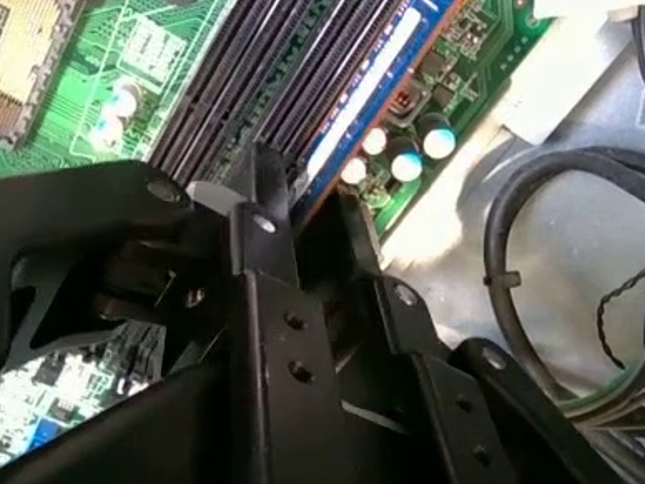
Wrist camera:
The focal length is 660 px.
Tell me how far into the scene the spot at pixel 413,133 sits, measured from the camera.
167 mm
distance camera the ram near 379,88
131 mm
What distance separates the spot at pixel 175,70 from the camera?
156 mm
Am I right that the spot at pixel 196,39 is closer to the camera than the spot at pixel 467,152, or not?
yep
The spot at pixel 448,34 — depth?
156 mm
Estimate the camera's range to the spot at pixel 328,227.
143 mm
